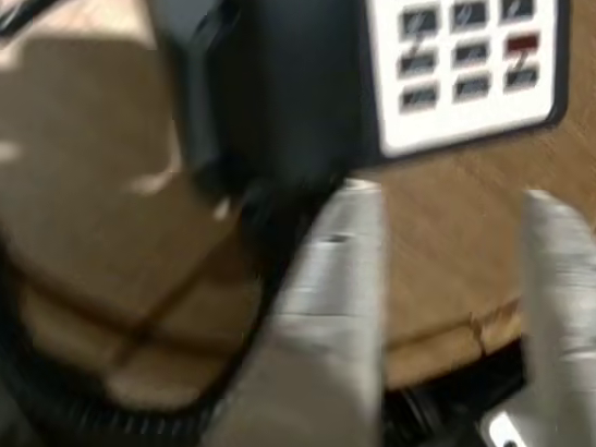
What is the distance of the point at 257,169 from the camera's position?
22.9 cm

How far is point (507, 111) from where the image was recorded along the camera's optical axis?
26.0 cm

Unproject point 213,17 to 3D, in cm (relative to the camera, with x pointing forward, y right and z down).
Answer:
(21.5, -2.4, -6.0)

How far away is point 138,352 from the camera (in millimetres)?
296

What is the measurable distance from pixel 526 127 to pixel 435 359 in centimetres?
10.5

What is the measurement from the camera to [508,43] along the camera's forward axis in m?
0.250

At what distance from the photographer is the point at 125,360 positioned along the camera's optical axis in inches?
11.55

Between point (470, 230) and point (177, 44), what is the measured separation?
0.146 m

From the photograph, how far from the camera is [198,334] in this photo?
303 millimetres

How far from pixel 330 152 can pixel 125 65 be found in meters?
0.086

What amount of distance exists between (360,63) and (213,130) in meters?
0.051

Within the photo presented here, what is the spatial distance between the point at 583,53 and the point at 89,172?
0.676 ft

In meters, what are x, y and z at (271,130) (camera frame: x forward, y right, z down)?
(0.222, -0.007, -0.029)

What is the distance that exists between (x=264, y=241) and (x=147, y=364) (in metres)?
0.090

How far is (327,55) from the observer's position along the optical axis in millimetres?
220

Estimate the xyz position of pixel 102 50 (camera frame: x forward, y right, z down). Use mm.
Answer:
(260, -67, -60)

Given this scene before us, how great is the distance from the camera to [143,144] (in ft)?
0.899

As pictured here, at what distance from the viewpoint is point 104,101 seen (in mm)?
265
